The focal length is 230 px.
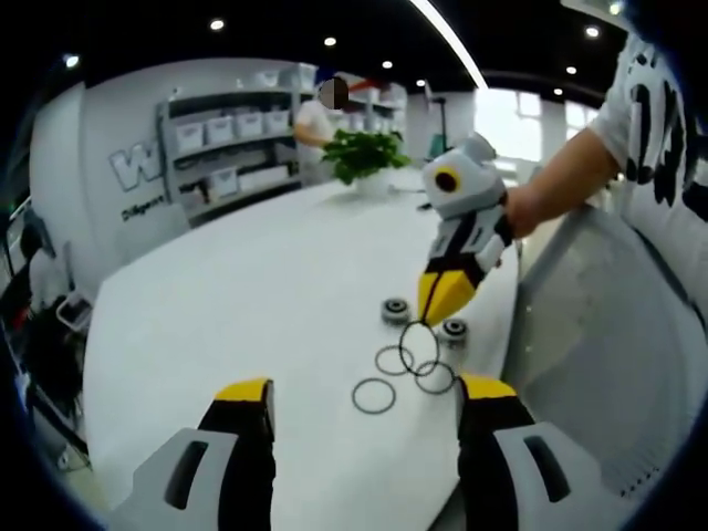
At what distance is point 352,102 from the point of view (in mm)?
2911

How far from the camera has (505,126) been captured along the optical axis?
10.913ft

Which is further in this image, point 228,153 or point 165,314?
point 228,153

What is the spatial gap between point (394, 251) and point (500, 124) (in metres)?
4.826

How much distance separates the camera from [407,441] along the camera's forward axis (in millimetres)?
169

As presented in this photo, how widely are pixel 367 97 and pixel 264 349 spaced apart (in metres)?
3.887

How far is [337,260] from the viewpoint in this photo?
1.591 feet

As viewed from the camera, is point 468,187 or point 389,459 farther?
point 468,187

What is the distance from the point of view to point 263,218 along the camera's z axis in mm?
856

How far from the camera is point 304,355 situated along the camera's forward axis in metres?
0.271

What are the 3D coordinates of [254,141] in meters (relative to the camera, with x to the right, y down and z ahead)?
(-1.154, -1.415, 2.081)

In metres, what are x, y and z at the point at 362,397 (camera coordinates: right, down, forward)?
(0.001, 0.129, 0.216)

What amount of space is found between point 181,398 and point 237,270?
1.099 feet

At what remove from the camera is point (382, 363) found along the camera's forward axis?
0.833ft

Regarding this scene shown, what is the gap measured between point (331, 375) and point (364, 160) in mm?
821

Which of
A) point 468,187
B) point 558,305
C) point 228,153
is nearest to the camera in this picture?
point 468,187

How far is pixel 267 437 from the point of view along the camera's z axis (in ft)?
0.232

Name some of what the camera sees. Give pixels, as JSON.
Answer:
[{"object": "laid rings", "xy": [357, 395]}]
